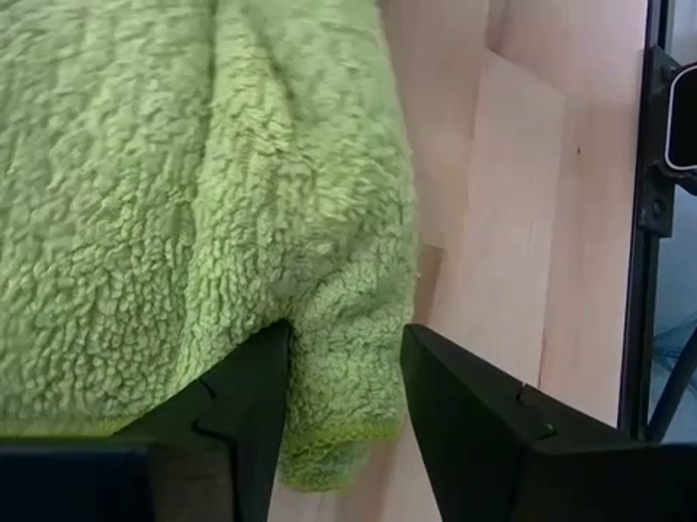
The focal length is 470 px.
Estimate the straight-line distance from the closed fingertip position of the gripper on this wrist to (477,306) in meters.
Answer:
0.045

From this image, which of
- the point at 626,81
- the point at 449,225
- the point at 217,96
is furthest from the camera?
the point at 626,81

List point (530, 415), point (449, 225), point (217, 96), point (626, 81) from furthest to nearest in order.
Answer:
point (626, 81) → point (449, 225) → point (217, 96) → point (530, 415)

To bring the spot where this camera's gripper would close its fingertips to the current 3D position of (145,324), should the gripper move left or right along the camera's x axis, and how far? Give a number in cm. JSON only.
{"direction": "left", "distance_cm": 3.8}

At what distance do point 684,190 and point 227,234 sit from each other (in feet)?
0.633

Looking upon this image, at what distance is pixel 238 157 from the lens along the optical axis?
0.086m

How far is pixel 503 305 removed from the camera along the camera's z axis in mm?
142

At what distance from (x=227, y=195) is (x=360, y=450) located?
0.195 ft

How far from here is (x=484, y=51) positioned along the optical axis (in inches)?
5.44

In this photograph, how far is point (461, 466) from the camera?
0.256ft

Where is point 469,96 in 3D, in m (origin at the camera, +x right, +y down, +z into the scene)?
(0.034, -0.046, 0.135)

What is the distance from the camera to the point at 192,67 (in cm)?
8.7

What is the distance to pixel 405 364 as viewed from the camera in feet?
0.336

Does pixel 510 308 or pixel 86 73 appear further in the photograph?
pixel 510 308

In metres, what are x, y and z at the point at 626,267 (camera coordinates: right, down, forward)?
(0.100, 0.002, 0.177)

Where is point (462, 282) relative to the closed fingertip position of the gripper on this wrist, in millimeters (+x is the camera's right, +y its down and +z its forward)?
(31, -14, 24)

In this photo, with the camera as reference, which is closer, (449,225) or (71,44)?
(71,44)

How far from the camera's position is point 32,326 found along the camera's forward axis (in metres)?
0.074

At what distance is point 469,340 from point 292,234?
0.069m

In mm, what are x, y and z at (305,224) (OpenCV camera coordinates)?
(-8, -7, 89)

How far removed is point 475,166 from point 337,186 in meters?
0.060

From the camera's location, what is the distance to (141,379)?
8.3 cm

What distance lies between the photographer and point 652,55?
18.4 centimetres

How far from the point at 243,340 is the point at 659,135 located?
0.590 feet

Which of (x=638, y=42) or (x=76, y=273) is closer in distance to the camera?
(x=76, y=273)

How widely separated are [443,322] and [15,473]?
0.359 feet

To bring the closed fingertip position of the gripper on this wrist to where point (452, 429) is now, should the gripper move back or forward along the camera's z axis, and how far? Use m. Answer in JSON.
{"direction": "back", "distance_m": 0.029}
